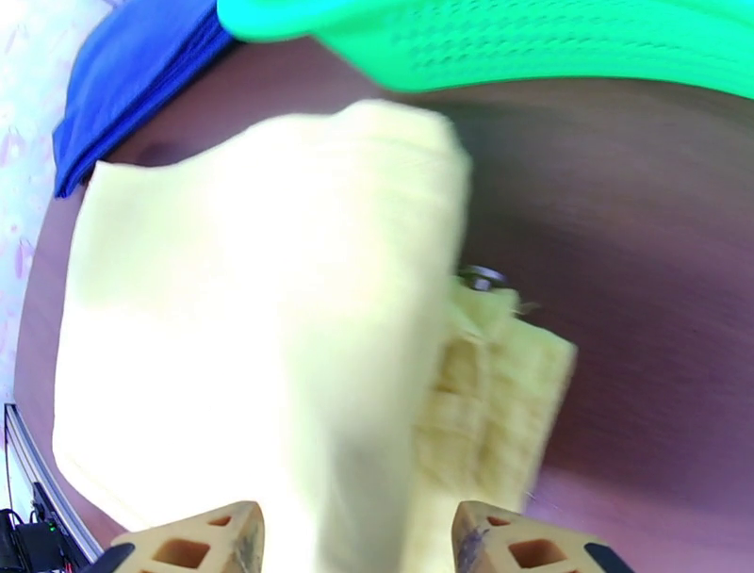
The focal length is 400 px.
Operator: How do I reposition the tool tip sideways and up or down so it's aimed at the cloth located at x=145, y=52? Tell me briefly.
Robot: The move is 20.1 centimeters to the left and 17.7 centimeters up.
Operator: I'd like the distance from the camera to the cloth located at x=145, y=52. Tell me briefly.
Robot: 24.4 centimeters.
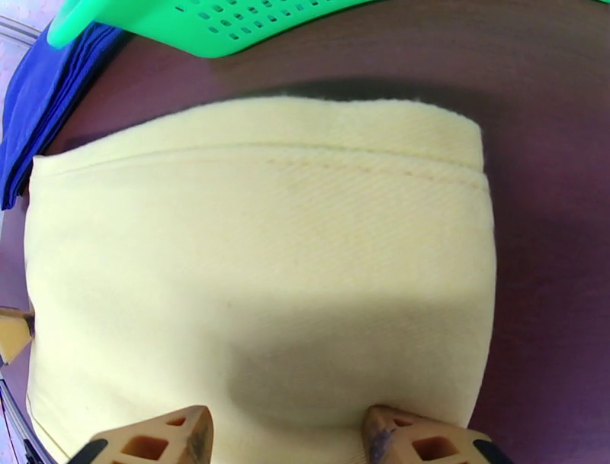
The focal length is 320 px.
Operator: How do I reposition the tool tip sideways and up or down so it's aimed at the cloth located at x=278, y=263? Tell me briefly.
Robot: The move is 0.9 centimeters to the left and 3.4 centimeters up.
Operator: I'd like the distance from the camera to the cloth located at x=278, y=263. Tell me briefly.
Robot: 10.4 centimeters.
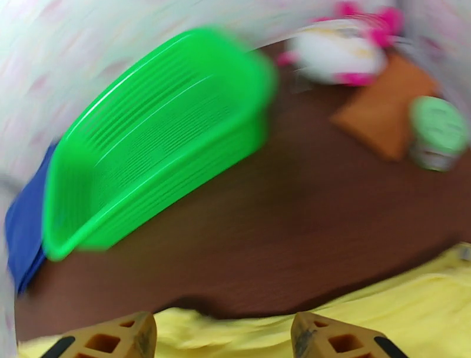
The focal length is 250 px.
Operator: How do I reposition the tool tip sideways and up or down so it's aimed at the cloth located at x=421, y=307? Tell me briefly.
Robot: The move is 17.3 centimeters to the right and 7.8 centimeters down.
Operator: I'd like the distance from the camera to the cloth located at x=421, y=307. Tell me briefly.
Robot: 15.4 centimeters.
